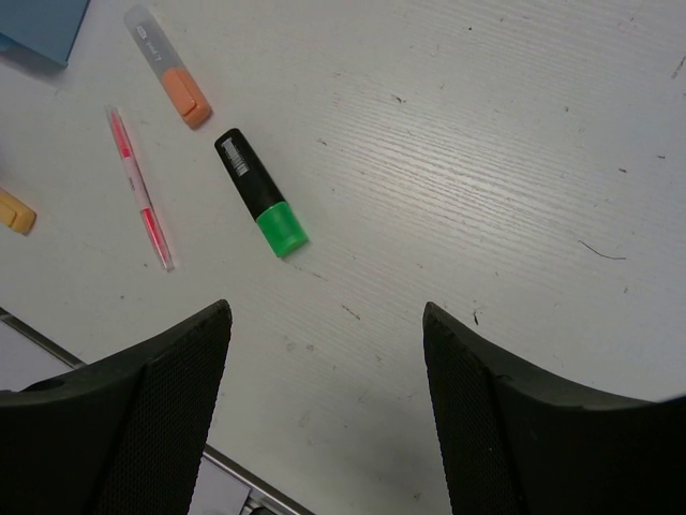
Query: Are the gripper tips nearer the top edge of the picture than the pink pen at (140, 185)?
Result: No.
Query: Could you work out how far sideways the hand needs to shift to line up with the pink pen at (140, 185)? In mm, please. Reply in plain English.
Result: To line the gripper up with the pink pen at (140, 185), it needs to move 163 millimetres left.
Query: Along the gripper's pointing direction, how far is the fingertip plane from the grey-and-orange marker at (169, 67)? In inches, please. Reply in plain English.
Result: The fingertips would come level with the grey-and-orange marker at (169, 67) after a forward move of 9.7 inches.
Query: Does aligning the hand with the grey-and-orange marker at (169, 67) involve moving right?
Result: No.
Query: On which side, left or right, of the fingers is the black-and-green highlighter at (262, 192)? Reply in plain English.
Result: The lateral correction needed for the black-and-green highlighter at (262, 192) is to the left.
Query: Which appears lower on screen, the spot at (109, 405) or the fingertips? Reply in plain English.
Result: The spot at (109, 405) is lower in the photo.
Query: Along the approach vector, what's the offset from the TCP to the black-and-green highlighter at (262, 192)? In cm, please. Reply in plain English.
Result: Projected onto the approach axis, the distance from the fingertips to the black-and-green highlighter at (262, 192) comes to 14.9 centimetres.
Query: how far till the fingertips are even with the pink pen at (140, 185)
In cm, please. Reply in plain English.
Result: Only counting the approach direction, the pink pen at (140, 185) is forward of the fingertip plane by 18.7 centimetres.
